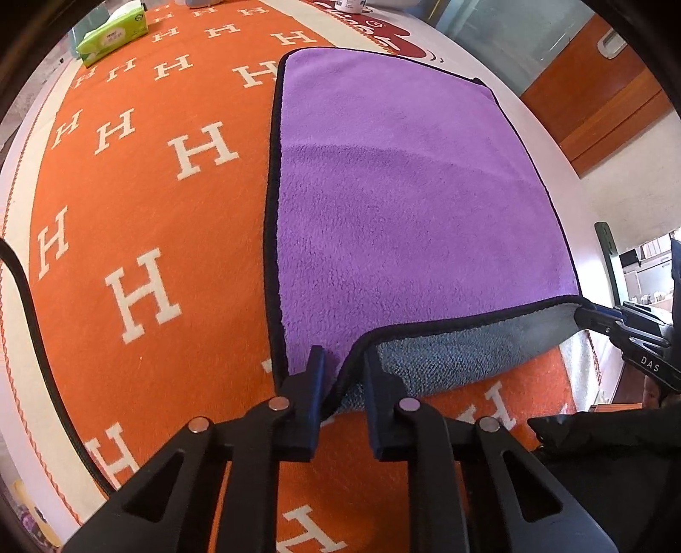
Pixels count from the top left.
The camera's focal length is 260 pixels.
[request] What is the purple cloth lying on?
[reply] The purple cloth is lying on an orange mat patterned with pale letter H's.
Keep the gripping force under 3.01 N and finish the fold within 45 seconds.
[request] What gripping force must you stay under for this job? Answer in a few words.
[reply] Under 3.01 N
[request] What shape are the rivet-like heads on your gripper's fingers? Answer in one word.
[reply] Round
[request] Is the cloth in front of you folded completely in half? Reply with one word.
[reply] No
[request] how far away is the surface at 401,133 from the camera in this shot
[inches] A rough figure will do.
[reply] approximately 7 in
